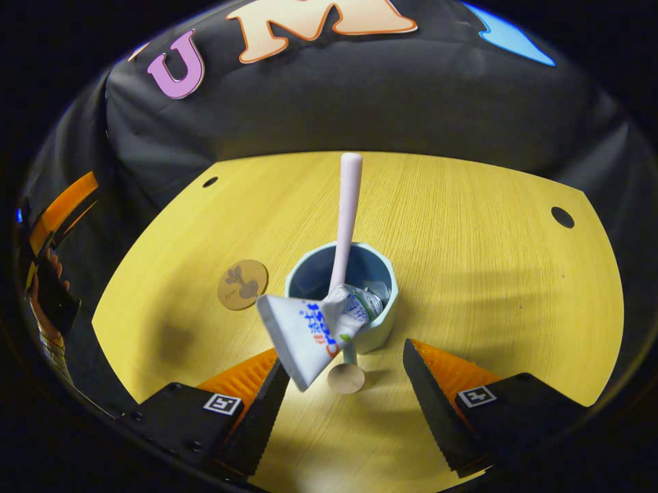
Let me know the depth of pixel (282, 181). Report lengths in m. It's about 0.447 m away.
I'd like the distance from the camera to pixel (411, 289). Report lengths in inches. It's 8.8 in away.
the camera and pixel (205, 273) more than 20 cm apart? yes
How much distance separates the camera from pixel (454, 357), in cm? Approximately 9.9 cm.
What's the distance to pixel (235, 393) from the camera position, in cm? Its depth is about 7.4 cm.
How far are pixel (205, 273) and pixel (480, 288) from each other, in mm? Somewhere around 383 mm.
